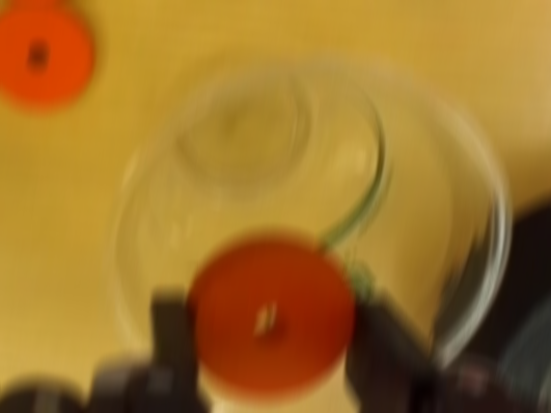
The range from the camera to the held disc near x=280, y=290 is 0.16 m.
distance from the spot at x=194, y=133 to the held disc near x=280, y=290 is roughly 0.12 m
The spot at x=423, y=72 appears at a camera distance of 0.29 m.
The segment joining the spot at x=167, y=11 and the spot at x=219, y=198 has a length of 0.07 m.
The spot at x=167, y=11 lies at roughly 0.26 m from the camera.
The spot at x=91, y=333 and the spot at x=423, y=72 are 0.16 m apart.
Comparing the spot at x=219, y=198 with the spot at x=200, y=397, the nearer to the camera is the spot at x=200, y=397.
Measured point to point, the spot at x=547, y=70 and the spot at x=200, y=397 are 0.22 m apart.
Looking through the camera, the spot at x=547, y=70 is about 0.29 m away.
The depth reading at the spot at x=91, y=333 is 0.30 m.
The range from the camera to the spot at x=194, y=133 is 0.27 m.
